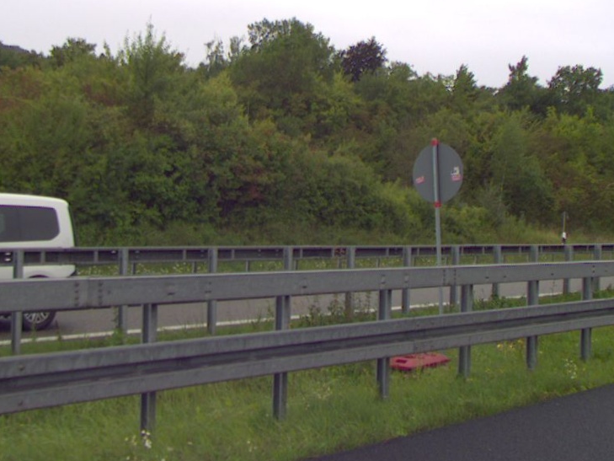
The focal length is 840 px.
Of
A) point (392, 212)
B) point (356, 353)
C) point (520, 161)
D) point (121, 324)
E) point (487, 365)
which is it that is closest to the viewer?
point (356, 353)

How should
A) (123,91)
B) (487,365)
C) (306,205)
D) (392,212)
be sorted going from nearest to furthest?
(487,365)
(123,91)
(306,205)
(392,212)

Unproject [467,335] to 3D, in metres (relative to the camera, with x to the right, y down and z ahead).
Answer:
(1.47, 0.93, 7.93)

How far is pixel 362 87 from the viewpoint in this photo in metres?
76.2

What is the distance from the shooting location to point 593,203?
75.2m

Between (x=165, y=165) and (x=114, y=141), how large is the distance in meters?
1.76

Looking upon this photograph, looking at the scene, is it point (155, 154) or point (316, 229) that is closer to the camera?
point (155, 154)

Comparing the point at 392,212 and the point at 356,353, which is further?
the point at 392,212

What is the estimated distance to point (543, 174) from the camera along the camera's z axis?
232ft

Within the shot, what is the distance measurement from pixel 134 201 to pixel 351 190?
10.4 metres

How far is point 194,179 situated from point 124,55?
15.5 feet

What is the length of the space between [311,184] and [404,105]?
4538 cm

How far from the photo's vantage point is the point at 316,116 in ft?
227

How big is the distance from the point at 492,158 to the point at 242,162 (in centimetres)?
4631

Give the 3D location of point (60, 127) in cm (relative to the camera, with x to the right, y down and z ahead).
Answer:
(-713, -286, 2351)

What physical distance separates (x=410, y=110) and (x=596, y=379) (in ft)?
221

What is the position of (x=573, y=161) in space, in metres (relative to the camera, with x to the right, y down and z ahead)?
(23.20, -5.89, 76.55)

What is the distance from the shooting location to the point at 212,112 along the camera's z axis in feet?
96.6

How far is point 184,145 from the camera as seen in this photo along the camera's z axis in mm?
27620

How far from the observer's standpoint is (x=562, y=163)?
7758cm

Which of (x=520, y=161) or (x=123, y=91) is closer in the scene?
(x=123, y=91)

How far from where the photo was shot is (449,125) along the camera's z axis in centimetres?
6479

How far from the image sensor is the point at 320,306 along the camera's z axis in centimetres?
1111
